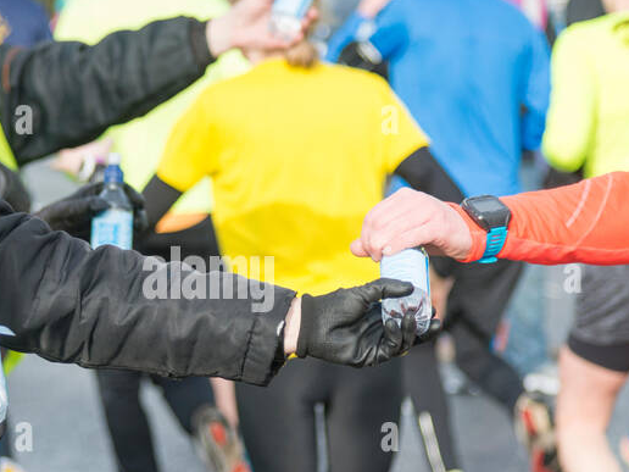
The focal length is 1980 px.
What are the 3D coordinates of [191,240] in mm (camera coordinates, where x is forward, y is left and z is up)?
(6995, 432, -17)

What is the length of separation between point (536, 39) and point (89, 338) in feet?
15.0

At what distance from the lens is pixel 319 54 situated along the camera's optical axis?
17.3 feet

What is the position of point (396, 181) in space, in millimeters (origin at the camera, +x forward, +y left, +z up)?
(8168, -336, 224)

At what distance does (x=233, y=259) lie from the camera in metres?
5.30

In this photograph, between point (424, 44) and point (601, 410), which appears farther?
point (424, 44)

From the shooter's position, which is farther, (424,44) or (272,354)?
(424,44)

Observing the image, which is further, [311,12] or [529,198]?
[311,12]

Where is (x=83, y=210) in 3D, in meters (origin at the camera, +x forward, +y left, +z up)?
(4.18, 0.49, 0.05)

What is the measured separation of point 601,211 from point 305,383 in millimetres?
1998

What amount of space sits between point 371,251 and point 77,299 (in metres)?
0.50

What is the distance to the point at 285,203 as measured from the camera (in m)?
5.15

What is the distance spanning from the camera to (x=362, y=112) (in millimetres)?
5232

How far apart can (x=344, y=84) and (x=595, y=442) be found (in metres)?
1.63

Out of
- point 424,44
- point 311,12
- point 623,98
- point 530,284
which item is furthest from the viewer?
point 530,284

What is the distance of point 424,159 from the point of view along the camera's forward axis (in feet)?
17.7

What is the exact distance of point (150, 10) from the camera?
7114 millimetres

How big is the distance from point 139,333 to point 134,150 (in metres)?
3.84

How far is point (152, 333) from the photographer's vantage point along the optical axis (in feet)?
10.4

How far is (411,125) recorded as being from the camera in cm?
536

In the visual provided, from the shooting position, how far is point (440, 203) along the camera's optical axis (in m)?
3.30

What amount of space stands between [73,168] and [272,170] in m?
1.83

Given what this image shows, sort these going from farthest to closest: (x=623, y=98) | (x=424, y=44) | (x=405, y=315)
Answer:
1. (x=424, y=44)
2. (x=623, y=98)
3. (x=405, y=315)
